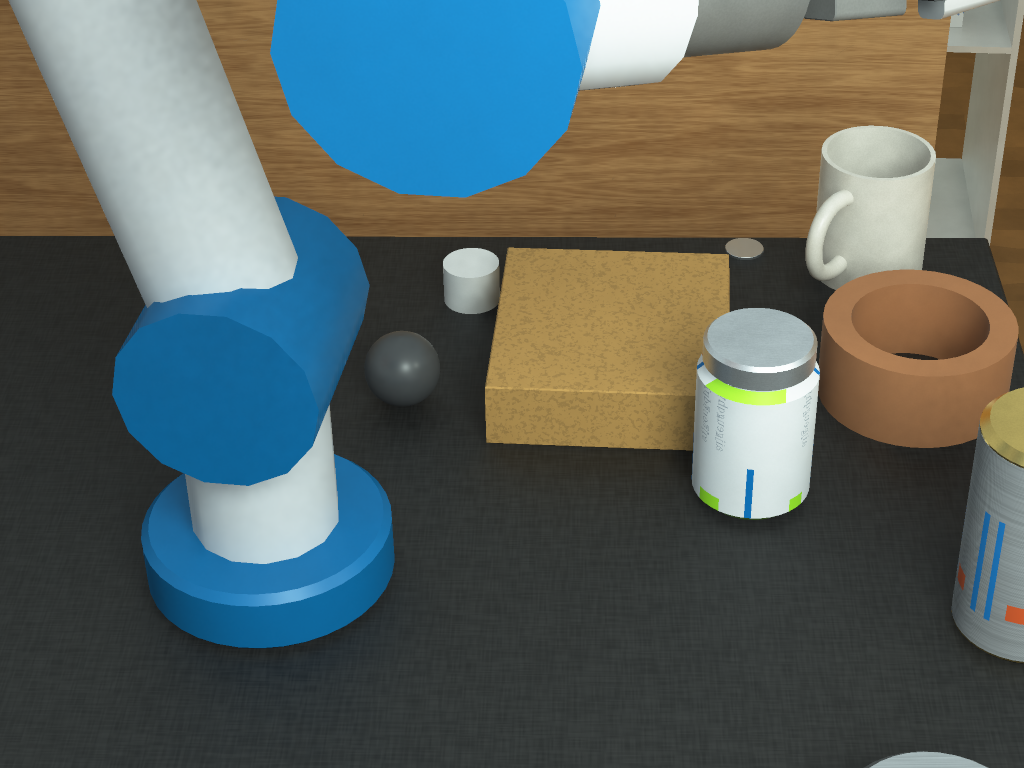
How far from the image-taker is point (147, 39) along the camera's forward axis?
0.804 m

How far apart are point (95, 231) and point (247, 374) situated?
2.440 ft

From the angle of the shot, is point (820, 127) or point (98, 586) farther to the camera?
point (820, 127)

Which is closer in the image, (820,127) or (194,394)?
(194,394)

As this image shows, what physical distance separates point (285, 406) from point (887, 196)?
1.462ft

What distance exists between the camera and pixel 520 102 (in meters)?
0.592

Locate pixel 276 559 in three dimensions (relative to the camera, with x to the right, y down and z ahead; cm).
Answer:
(-11.4, 8.5, 95.1)

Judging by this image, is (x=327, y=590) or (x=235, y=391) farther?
(x=327, y=590)

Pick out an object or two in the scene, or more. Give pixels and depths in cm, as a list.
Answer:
- box (601, 347): 109.0 cm
- ball (402, 368): 108.4 cm

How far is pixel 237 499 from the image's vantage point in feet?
3.047

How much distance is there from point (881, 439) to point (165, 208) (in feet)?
1.435

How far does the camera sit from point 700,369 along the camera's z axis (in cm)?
99.9

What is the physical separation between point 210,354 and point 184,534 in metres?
0.143

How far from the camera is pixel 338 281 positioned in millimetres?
914

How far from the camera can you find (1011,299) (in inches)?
104.45

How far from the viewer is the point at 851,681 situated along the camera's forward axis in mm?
928

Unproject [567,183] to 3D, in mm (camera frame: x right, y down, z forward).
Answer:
(43, -156, 1526)

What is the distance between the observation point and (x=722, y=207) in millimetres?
1534
